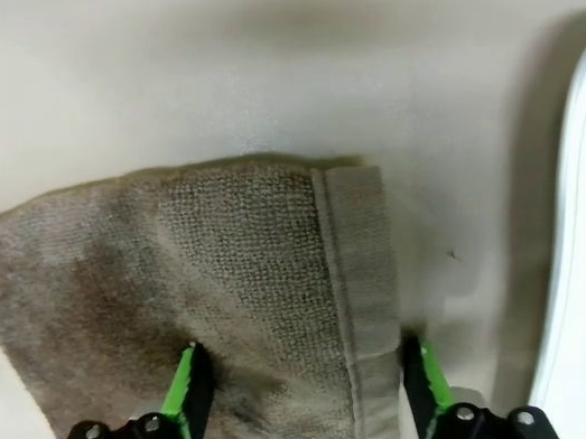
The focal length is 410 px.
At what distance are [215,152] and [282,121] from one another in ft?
0.08

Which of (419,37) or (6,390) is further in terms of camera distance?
(6,390)

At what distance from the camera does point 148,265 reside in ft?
0.42

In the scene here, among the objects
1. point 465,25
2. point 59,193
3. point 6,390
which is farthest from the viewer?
point 6,390

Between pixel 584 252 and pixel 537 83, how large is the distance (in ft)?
0.22

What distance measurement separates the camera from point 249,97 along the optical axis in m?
0.12

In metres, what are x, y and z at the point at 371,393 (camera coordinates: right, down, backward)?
(0.027, 0.060, -0.130)

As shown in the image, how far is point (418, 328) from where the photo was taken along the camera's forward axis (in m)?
0.14

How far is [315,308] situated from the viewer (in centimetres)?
12.6

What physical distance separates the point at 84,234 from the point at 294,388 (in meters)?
0.09

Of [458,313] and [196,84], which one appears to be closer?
[196,84]

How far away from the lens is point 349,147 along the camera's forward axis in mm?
125

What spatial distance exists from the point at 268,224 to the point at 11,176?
0.10 m

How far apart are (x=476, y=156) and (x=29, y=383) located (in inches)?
7.67

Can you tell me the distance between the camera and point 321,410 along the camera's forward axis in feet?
0.43

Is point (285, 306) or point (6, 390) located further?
point (6, 390)

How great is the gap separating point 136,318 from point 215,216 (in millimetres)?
48

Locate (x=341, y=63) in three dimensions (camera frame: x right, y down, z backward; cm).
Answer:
(1.4, -4.7, -11.7)

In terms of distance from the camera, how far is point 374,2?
0.11m

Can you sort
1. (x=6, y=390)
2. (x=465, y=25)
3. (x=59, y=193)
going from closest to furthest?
(x=465, y=25), (x=59, y=193), (x=6, y=390)

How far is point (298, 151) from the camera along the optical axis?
0.13 metres

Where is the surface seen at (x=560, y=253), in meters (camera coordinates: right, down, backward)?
(0.099, 0.012, -0.129)

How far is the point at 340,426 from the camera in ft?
0.44
